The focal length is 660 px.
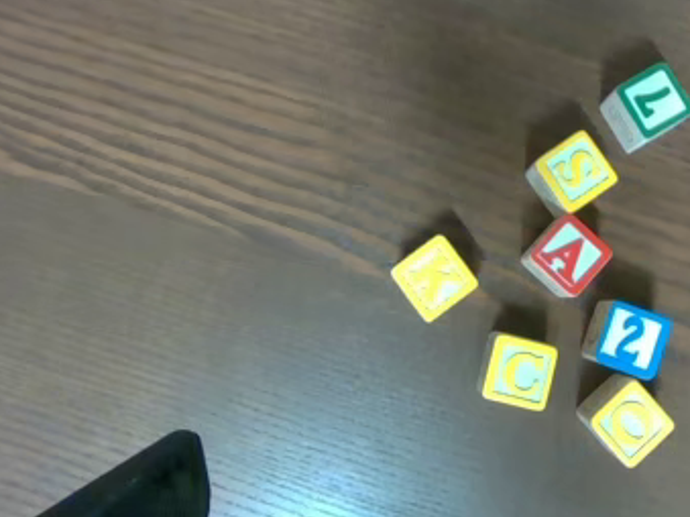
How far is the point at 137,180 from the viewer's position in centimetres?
35.3

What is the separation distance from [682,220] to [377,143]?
0.163 m

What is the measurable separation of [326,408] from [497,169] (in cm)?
14.7

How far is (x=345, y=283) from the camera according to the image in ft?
1.107

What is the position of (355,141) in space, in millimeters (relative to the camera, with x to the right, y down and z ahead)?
(6, -60, 342)

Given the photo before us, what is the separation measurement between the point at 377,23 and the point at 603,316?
0.620 feet

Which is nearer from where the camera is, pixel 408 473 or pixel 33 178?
pixel 408 473

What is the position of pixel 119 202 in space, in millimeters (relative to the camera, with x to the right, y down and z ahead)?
(-111, -29, 353)

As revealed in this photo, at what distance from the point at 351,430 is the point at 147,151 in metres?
0.174

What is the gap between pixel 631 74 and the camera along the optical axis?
327mm

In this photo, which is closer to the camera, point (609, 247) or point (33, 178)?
point (609, 247)

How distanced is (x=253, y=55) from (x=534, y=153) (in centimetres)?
15.4

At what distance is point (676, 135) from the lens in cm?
32.3

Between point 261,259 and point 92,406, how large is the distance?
0.107m

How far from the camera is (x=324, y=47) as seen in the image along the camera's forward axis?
1.137 feet

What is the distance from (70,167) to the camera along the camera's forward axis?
357 millimetres

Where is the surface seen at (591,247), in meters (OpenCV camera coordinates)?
(0.115, -0.005, 0.295)

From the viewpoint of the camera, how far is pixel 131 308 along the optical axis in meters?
0.349

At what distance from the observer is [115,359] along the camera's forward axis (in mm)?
348

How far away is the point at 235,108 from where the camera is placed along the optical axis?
0.350 meters

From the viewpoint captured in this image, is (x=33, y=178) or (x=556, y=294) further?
(x=33, y=178)
